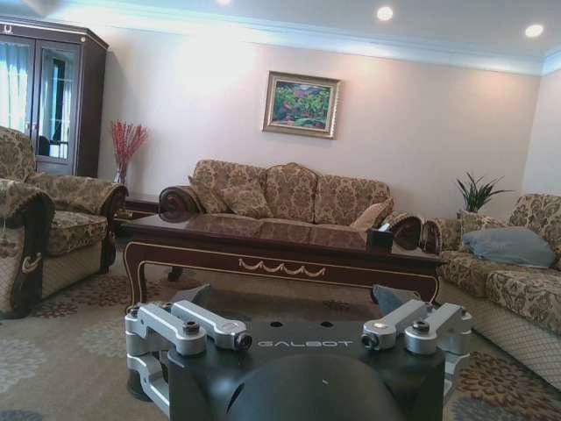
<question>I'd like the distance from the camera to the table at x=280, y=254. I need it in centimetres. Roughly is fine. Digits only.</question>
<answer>180</answer>
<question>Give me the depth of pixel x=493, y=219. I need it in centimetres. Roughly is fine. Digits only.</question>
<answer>251</answer>
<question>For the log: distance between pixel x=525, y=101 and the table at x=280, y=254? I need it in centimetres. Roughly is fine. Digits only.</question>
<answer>370</answer>
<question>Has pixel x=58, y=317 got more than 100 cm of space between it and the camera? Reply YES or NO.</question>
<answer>YES.</answer>
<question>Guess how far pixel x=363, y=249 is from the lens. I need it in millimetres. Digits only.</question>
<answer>1796</answer>
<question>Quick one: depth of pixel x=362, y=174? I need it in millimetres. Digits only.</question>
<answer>3847</answer>
